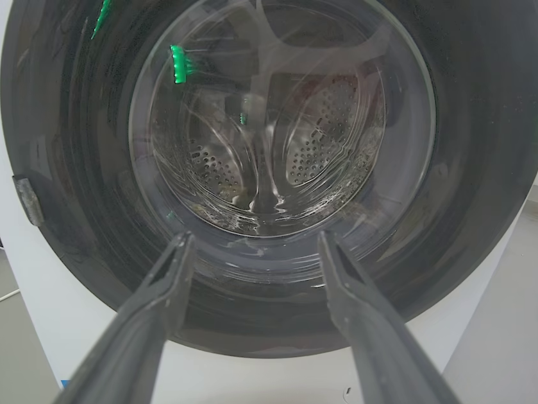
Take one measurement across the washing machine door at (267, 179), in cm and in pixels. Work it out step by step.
True size ≈ 49.2 cm
Endpoints: (14, 179), (533, 179)
Size in the image = 533 - 14 = 519 px
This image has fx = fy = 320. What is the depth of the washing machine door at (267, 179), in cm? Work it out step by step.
Depth = focal length × true size / size in the image = 320 × 49.2 / 519 = 30.3 cm
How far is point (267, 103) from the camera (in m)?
0.34
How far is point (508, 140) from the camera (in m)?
0.29
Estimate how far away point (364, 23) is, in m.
0.29
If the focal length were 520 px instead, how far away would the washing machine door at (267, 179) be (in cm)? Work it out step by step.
Depth = focal length × true size / size in the image = 520 × 49.2 / 519 = 49.3 cm
